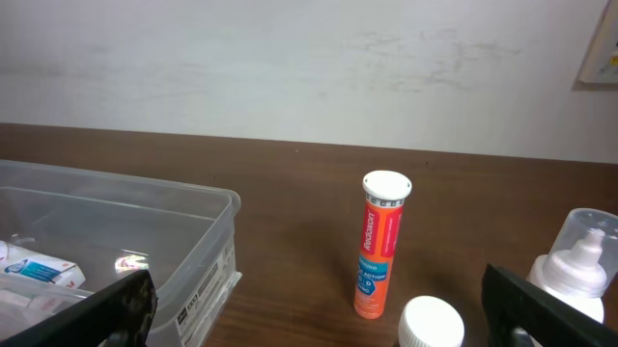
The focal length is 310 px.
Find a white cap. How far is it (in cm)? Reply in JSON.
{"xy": [430, 322], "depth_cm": 15.1}
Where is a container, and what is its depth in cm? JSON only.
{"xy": [387, 186], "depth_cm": 22.0}
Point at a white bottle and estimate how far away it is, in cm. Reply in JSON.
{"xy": [574, 271], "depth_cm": 18.1}
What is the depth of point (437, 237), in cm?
37.6
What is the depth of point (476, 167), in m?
0.536
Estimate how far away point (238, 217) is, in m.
0.411
